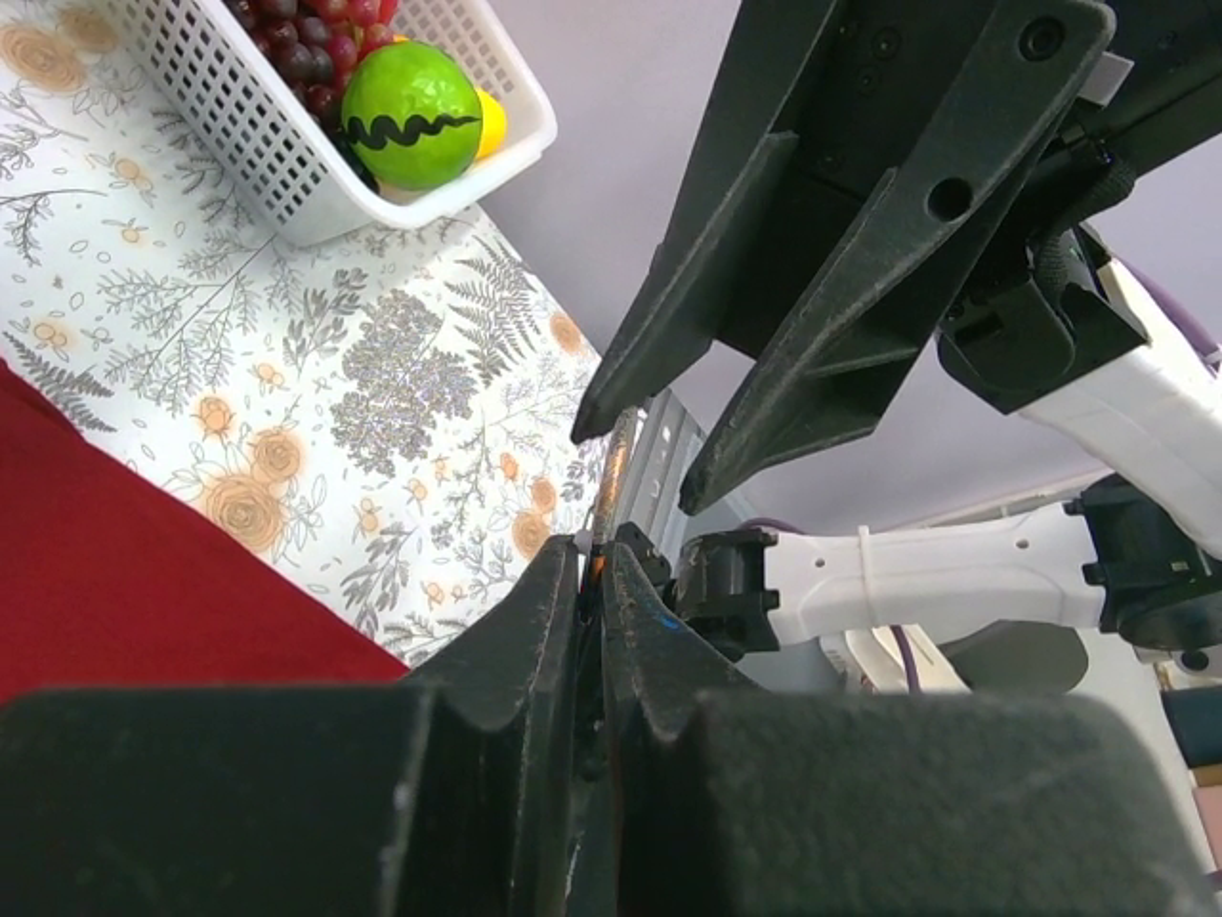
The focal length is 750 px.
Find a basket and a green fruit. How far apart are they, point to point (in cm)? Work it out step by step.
Basket: pixel (294, 180), depth ≈ 42.2 cm
Green fruit: pixel (413, 125), depth ≈ 42.2 cm
Offset in the image plane ≈ 7.4 cm
Depth offset = 42.2 - 42.2 = 0.0 cm
Straight-line distance = sqrt(offset in the image plane^2 + depth offset^2) = sqrt(7.4^2 + 0.0^2) = 7.4 cm
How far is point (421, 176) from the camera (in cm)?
44.4
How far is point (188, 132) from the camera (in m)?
0.447
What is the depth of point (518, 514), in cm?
56.2
